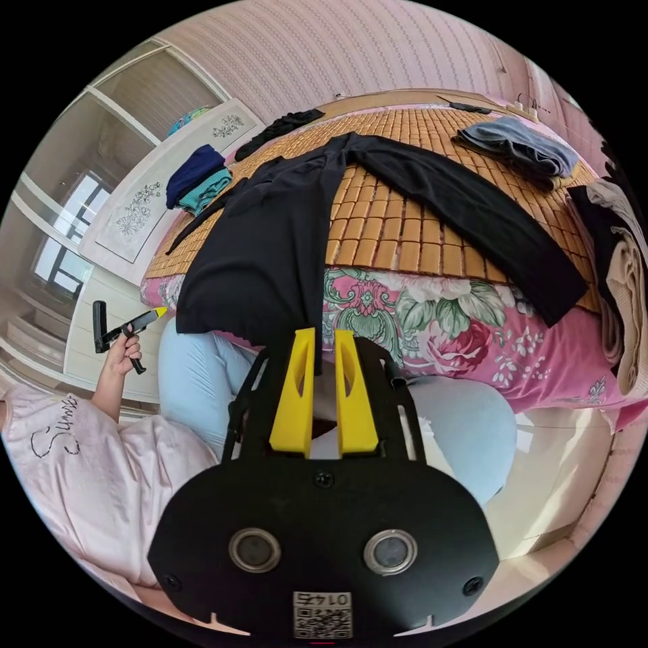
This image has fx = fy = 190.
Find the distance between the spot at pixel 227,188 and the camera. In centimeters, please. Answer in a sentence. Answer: The camera sees the spot at pixel 227,188 at a depth of 53.5 centimeters.
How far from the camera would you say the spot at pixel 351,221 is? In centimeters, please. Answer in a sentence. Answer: The range from the camera to the spot at pixel 351,221 is 21.3 centimeters.
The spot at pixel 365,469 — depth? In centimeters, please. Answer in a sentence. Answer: Measured from the camera, the spot at pixel 365,469 is 4.6 centimeters away.
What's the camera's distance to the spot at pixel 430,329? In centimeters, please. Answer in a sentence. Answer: From where the picture was taken, the spot at pixel 430,329 is about 15.1 centimeters away.
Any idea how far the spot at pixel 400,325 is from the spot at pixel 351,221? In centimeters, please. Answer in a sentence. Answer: The spot at pixel 351,221 lies at a distance from the spot at pixel 400,325 of about 14.4 centimeters.
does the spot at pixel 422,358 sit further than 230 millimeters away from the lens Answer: no
